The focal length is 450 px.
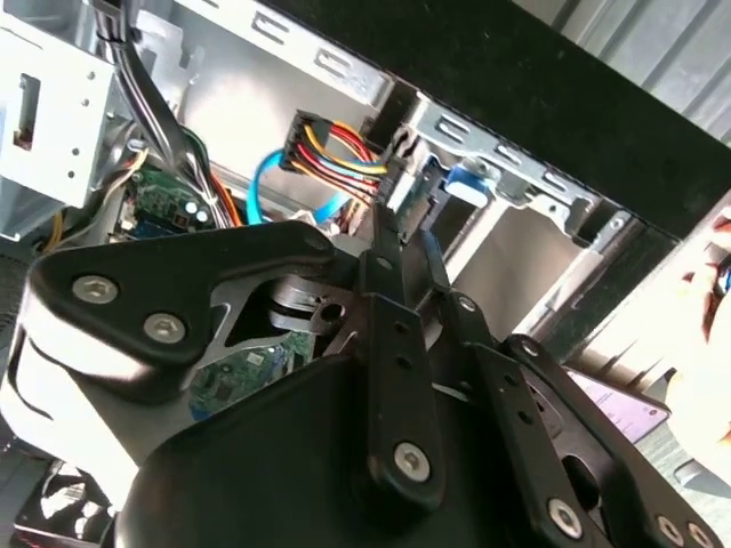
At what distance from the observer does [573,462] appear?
0.322ft

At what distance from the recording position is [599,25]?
11.32 inches

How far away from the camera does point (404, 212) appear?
196 mm

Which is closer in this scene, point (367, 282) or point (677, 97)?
point (367, 282)

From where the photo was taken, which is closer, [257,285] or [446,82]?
[257,285]

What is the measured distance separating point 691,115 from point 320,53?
30.6cm

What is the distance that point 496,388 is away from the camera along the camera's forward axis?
8.8 cm

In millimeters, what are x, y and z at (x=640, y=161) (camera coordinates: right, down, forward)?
(99, -39, 160)

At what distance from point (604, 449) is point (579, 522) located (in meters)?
0.03

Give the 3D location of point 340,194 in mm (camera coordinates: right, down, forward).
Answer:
(-15, -48, 286)

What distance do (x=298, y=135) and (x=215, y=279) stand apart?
0.10 m

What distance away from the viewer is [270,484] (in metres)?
0.06

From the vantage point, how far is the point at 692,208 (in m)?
0.17

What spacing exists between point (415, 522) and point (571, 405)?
2.24 inches

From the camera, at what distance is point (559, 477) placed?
0.07 m

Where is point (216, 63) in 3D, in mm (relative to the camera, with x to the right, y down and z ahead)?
(-100, -141, 304)

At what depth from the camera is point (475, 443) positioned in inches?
3.23

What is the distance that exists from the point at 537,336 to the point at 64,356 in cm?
18.4

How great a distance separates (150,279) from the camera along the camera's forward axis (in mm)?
77

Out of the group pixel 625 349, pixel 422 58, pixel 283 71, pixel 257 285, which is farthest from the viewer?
pixel 625 349

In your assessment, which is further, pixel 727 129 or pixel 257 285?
pixel 727 129

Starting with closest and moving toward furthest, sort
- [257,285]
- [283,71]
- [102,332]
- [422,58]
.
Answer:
[102,332] < [257,285] < [422,58] < [283,71]
